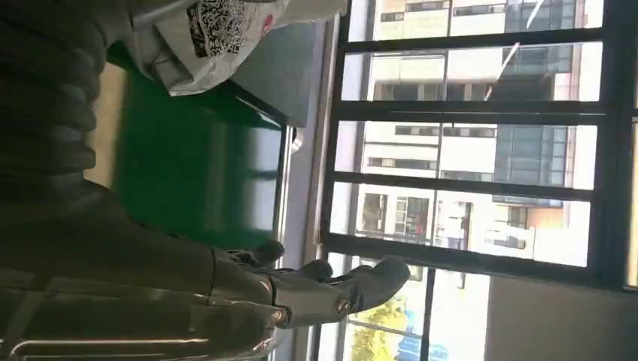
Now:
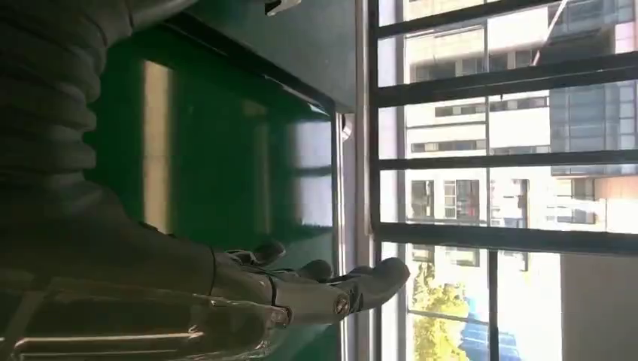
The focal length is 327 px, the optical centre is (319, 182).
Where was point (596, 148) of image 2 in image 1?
[531, 181]
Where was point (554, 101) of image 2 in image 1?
[501, 134]
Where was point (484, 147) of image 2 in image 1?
[435, 169]
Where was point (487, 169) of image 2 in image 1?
[436, 191]
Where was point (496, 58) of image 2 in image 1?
[453, 88]
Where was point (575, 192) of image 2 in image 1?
[511, 219]
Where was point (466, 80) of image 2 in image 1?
[425, 105]
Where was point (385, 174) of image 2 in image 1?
[339, 185]
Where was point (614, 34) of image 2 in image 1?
[554, 82]
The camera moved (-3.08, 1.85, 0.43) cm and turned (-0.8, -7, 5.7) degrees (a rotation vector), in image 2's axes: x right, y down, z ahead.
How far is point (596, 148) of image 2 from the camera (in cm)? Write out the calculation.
Match in image 1: (531, 181)
Lens distortion: small
With the camera's turn undone = (531, 181) rotated by (0.8, 7, -5.7) degrees = (592, 151)
Shift in x = 592 − 596 = -4 px, too small to triangulate
Depth by eye ≈ 222.1 cm
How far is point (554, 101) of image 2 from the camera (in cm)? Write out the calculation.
Match in image 1: (501, 134)
Lens distortion: small
With the camera's turn undone = (501, 134) rotated by (0.8, 7, -5.7) degrees = (551, 104)
Shift in x = 551 − 554 = -3 px, too small to triangulate
Depth by eye ≈ 234.1 cm
